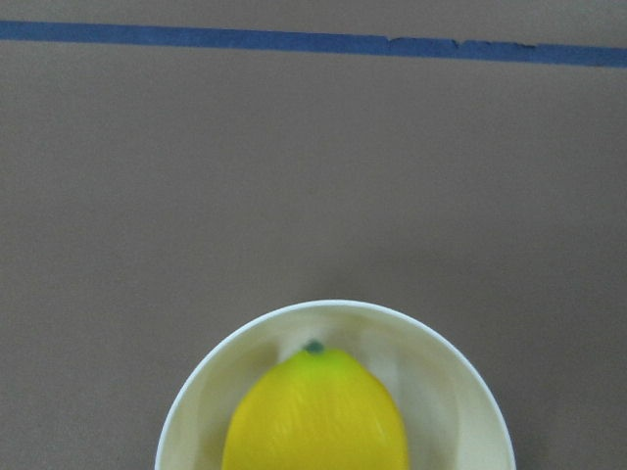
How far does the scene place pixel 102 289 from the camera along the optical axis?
20.9 cm

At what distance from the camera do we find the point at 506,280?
204 mm

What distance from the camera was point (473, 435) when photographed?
17.5 cm

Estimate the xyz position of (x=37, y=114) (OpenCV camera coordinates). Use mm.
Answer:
(-133, -59, 218)

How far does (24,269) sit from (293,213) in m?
0.128

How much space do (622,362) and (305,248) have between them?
5.83 inches

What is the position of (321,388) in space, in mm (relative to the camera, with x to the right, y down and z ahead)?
(3, 51, 153)

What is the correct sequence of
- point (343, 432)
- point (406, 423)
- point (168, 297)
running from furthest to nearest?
point (168, 297) → point (406, 423) → point (343, 432)

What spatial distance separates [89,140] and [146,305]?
0.274 feet

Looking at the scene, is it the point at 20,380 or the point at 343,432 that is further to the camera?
the point at 20,380

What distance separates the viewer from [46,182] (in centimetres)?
21.5

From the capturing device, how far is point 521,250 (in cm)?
20.5

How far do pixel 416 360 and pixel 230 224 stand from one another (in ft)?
0.331

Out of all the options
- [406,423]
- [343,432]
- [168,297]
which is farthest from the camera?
[168,297]

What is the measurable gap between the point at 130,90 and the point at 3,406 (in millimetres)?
157

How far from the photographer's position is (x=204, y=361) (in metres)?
0.168

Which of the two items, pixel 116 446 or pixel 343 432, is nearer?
pixel 343 432

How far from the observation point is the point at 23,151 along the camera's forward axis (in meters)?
0.217

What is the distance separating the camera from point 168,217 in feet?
0.693

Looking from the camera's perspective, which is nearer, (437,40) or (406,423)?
(406,423)

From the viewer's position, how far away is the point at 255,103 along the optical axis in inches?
8.48

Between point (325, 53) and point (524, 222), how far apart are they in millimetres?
122

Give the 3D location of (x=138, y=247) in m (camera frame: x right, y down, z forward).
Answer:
(-0.081, 0.005, 0.210)
